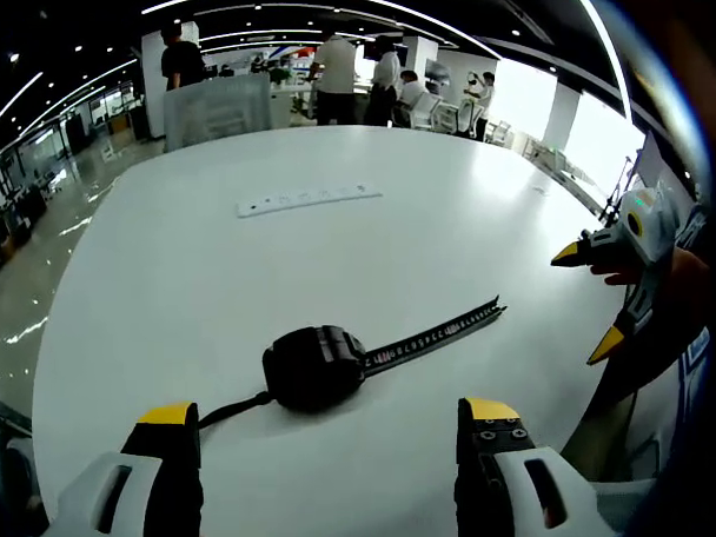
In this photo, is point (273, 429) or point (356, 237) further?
point (356, 237)

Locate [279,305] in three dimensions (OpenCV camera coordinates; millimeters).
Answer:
(-94, 45, 289)

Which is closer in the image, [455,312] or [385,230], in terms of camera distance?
[455,312]

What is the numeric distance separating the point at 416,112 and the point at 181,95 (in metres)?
3.245

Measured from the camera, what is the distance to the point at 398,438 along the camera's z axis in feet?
0.651

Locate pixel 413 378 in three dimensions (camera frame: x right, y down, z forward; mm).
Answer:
(62, 117, 246)

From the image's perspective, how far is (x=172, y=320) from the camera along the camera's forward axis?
245 mm

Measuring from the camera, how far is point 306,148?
0.672 m

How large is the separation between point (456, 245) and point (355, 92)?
337.8 cm

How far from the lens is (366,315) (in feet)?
0.974

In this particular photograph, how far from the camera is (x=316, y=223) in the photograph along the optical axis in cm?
41.2

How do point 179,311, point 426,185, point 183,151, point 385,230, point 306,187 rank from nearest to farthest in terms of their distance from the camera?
point 179,311 → point 385,230 → point 306,187 → point 426,185 → point 183,151

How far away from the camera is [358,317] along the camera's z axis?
11.53 inches

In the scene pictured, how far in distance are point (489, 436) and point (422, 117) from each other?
390.6 cm

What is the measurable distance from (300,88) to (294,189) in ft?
11.250

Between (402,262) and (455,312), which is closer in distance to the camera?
(455,312)

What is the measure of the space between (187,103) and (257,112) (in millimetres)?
301

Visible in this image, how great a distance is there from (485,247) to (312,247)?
322mm

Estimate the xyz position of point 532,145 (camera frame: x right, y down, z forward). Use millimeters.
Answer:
(3179, -2234, 3274)

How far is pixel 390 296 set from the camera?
322 mm

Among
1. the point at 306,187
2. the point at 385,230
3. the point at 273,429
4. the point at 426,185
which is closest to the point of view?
the point at 273,429

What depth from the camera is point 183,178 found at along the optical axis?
0.506 meters

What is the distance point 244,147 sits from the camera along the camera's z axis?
66.3cm
